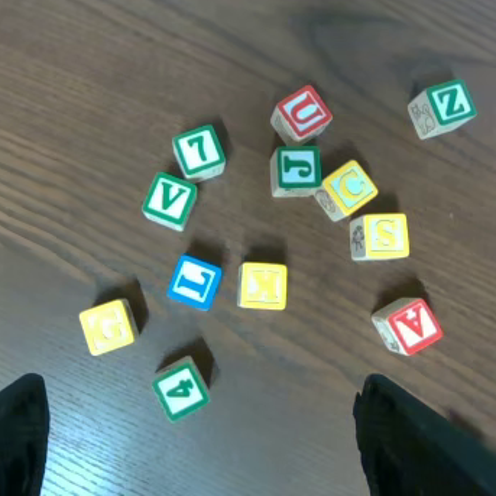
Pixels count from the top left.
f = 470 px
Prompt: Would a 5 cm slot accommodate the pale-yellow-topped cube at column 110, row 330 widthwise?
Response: yes

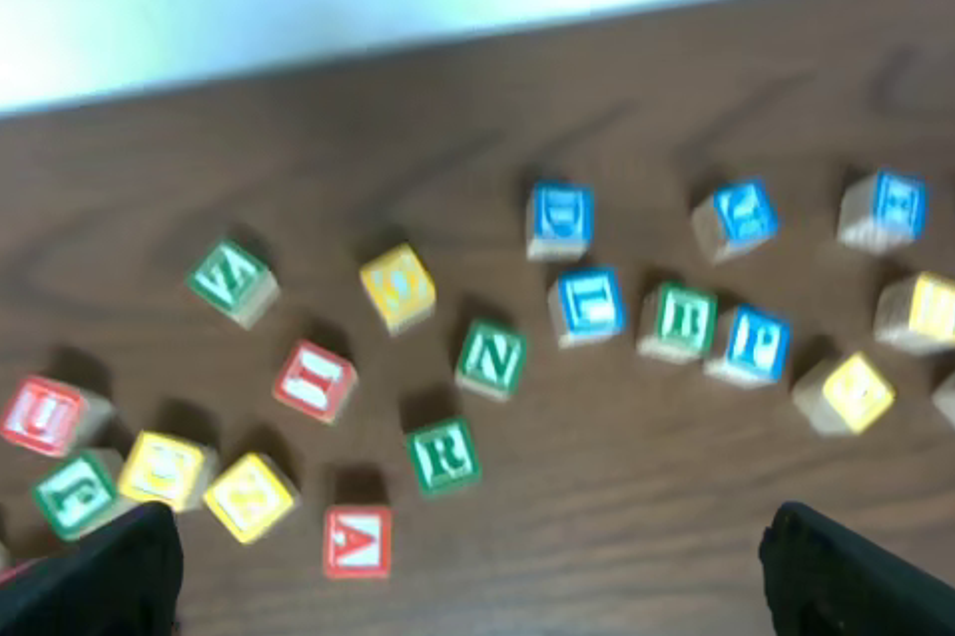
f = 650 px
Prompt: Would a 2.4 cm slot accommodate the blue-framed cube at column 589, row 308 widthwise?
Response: no

